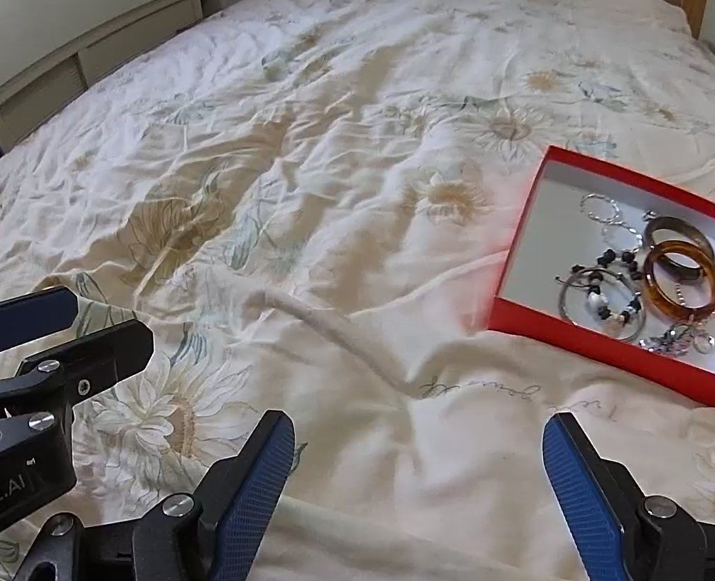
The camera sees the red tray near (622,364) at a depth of 0.247 m.
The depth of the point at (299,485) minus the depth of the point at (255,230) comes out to -0.168 m.
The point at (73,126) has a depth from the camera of 0.704 m.
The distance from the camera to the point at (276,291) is 0.325 m.
